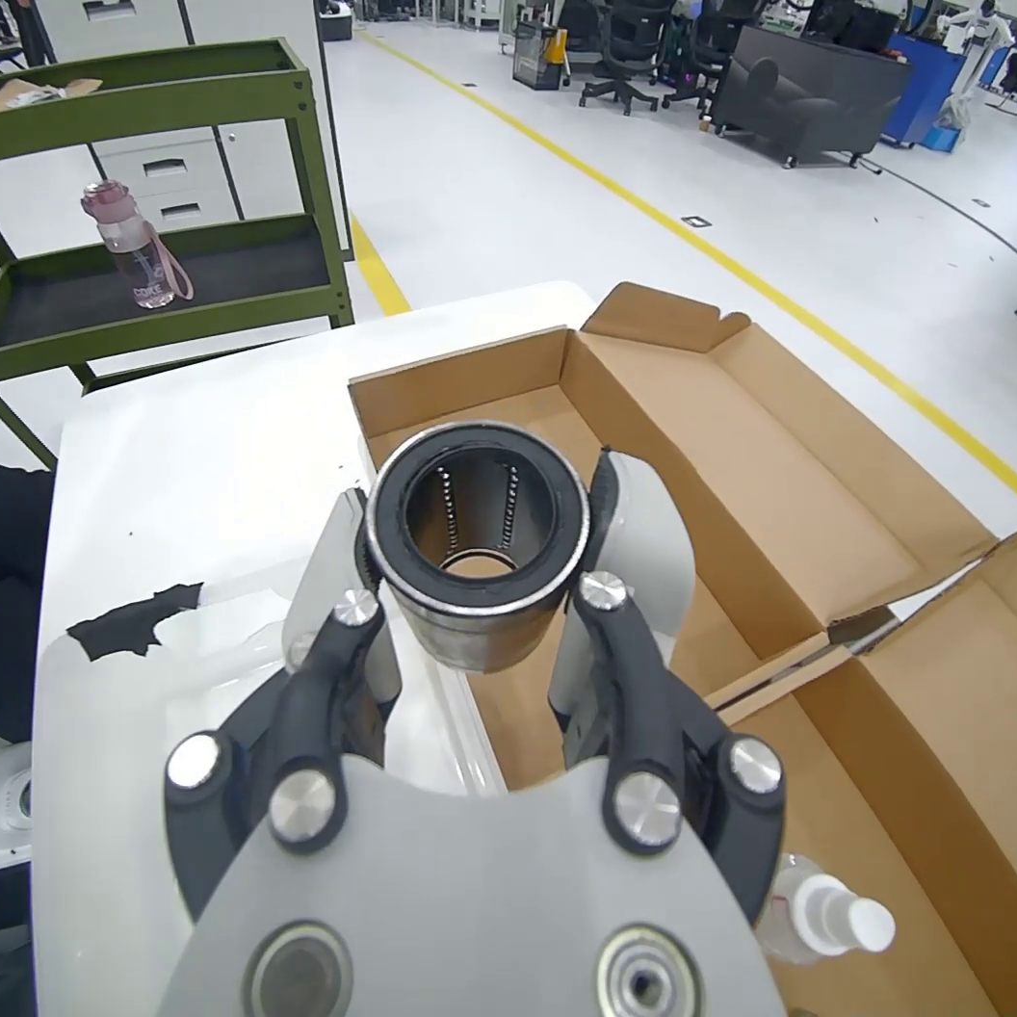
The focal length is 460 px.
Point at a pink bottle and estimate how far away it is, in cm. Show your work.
Location: (149, 270)
Endpoints: (113, 256), (156, 232)
Size in the image = sqrt((156 - 113)^2 + (256 - 232)^2) = 49 px
True size: about 8.8 cm
Distance from the camera = focal length * true size / size in the image = 460 * 8.8 / 49 = 82.6 cm
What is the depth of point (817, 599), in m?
0.27
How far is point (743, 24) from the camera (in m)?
2.60
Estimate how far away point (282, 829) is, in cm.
5.3
